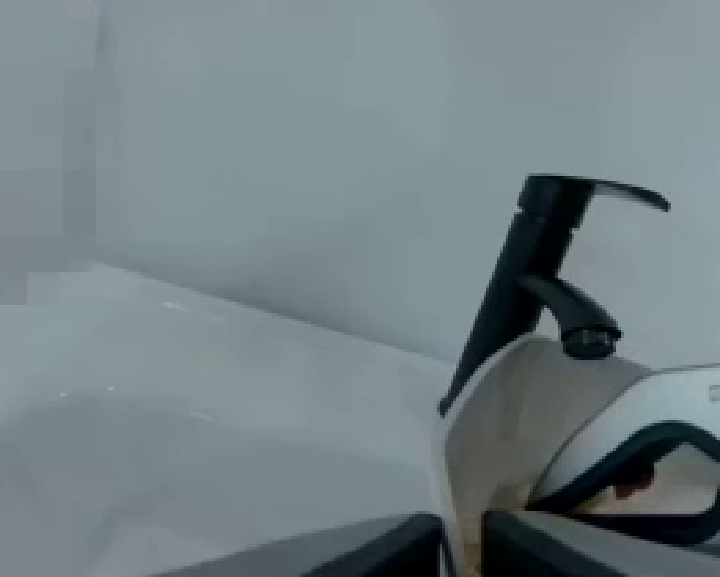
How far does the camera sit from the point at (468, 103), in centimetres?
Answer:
31.2 centimetres.
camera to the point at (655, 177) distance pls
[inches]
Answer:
11.9 inches.
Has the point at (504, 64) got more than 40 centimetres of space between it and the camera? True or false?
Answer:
False.
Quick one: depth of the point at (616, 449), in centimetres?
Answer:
14.2 centimetres.
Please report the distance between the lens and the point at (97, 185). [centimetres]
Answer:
36.6 centimetres.
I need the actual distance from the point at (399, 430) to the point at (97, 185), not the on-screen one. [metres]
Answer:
0.341 metres.
